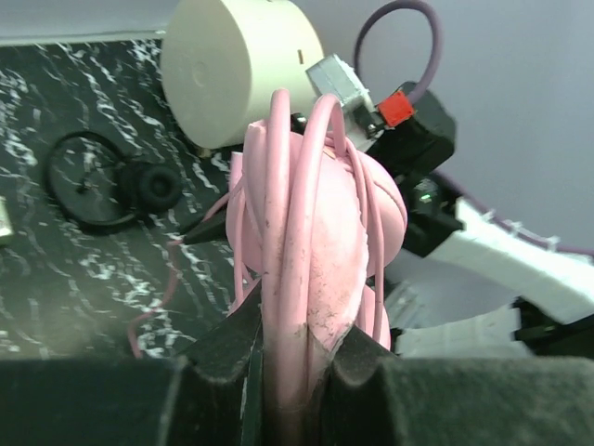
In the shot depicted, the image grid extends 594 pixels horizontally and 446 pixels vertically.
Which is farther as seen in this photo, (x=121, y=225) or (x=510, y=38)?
(x=510, y=38)

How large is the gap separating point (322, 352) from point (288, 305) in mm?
14

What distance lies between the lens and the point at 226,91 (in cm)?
61.3

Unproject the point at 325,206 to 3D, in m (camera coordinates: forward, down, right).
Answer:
(0.097, -0.004, 0.007)

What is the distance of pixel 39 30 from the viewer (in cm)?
64.6

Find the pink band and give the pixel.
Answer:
(301, 224)

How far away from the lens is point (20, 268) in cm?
49.5

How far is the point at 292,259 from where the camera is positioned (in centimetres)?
8.8

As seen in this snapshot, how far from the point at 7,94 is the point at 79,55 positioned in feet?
0.487

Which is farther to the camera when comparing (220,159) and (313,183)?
(220,159)

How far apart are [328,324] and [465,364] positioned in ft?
0.187

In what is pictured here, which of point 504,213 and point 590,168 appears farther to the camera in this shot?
point 504,213

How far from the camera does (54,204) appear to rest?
1.811 ft

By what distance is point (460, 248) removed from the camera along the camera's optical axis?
40.4cm

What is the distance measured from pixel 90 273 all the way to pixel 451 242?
18.18 inches

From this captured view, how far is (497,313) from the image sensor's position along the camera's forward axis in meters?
0.528

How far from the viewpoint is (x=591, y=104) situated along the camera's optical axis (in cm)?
61.3

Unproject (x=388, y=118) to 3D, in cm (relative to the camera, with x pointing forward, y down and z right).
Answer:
(28.7, -7.4, 6.5)
